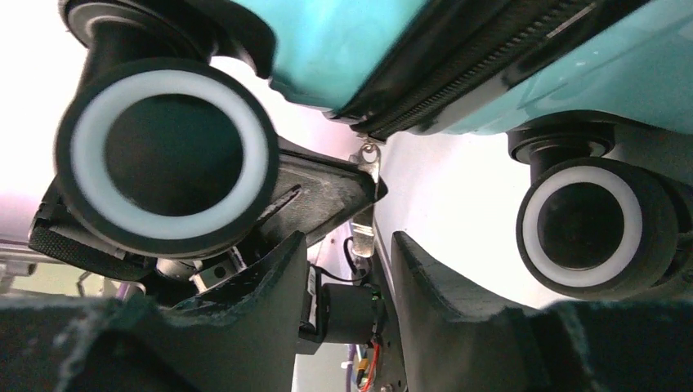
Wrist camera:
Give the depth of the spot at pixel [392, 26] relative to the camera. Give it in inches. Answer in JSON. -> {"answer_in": 3.4}
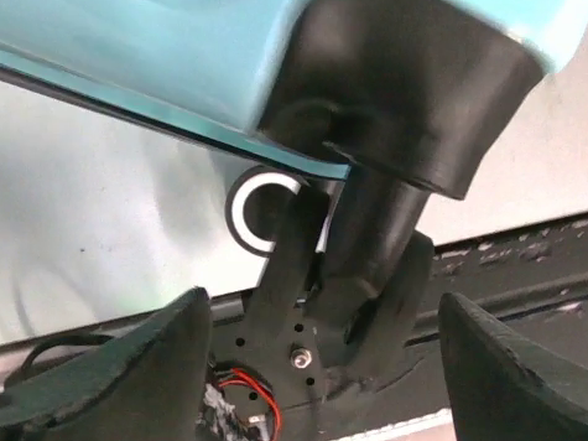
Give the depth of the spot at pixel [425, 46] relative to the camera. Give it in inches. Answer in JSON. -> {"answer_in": 5.0}
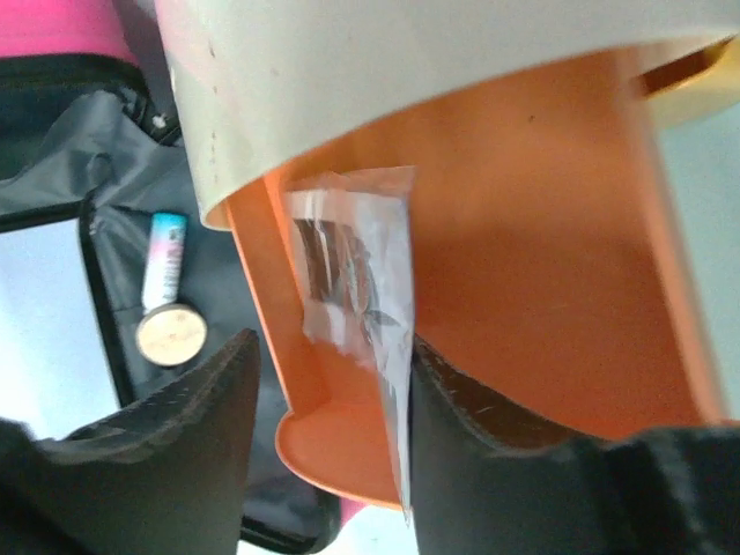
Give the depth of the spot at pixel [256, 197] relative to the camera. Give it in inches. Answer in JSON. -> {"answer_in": 10.2}
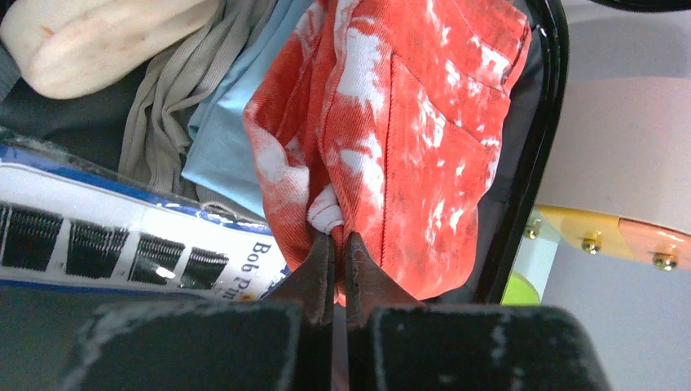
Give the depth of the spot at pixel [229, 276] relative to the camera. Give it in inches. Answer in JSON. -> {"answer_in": 9.2}
